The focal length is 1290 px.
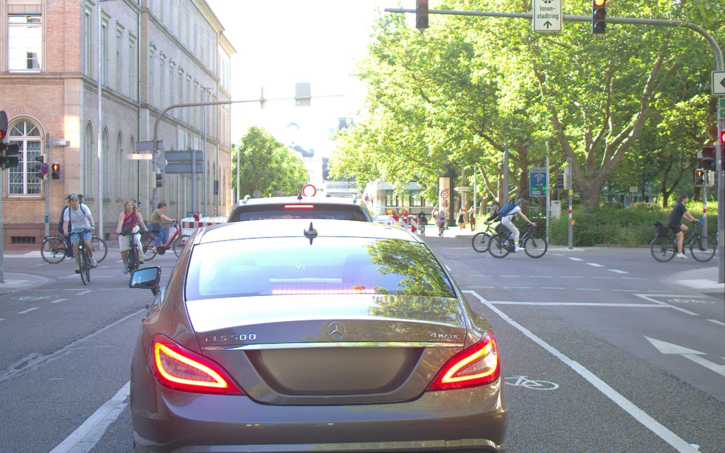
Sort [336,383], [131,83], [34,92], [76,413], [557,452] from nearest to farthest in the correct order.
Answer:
1. [336,383]
2. [557,452]
3. [76,413]
4. [34,92]
5. [131,83]

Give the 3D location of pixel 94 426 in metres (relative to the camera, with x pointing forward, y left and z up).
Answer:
(9.13, 1.88, -1.43)

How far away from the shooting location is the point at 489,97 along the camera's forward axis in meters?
65.8

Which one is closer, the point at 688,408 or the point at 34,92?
the point at 688,408

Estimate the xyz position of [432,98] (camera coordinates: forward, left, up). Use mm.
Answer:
(72757, -4081, 6885)

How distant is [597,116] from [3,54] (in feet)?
77.4

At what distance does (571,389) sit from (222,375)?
19.0ft

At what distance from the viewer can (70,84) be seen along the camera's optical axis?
146ft

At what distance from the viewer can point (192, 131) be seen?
68.3 m

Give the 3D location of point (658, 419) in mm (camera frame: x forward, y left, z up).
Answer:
(9455, -2181, -1436)

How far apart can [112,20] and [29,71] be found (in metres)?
3.34

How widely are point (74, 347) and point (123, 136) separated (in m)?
36.6

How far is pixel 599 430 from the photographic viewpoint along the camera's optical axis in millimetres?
8988

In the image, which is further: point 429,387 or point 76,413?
point 76,413

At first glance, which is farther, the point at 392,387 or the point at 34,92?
the point at 34,92

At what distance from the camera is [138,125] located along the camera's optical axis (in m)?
53.7

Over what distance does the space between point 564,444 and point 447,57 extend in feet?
232

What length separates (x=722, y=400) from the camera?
417 inches

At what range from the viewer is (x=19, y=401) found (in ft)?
34.0

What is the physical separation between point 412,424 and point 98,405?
16.7ft

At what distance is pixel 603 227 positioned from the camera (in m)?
51.0

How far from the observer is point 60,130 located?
4434cm

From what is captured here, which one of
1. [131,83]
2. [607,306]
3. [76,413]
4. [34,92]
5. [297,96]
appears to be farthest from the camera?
[131,83]
